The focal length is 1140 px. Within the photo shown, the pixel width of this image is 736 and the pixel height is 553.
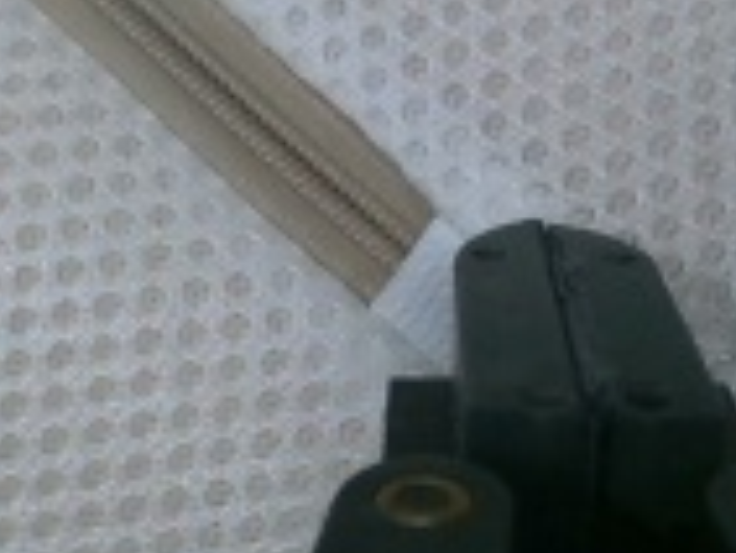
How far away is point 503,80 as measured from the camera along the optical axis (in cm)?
11.4

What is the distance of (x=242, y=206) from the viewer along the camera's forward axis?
119 millimetres

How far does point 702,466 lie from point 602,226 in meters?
0.032

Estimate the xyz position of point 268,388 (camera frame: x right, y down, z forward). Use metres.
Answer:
(-0.010, 0.011, 0.116)

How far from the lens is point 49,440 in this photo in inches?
4.76

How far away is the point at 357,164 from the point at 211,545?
40 millimetres

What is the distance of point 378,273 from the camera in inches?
4.52

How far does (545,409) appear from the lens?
0.238ft

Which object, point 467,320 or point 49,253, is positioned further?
point 49,253

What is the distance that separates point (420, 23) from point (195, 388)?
4.4 centimetres

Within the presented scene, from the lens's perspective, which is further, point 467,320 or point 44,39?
point 44,39

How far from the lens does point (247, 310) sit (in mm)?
117

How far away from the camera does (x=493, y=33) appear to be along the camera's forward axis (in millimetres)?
115

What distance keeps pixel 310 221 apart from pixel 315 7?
2.3cm

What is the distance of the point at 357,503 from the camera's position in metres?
0.070

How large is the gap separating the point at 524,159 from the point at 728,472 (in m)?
0.049

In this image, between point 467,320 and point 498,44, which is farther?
point 498,44

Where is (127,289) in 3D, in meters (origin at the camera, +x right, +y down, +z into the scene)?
(-0.025, 0.001, 0.121)

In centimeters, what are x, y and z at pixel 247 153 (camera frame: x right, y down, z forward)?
(-1.2, -1.3, 11.9)

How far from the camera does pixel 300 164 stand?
11.8 centimetres
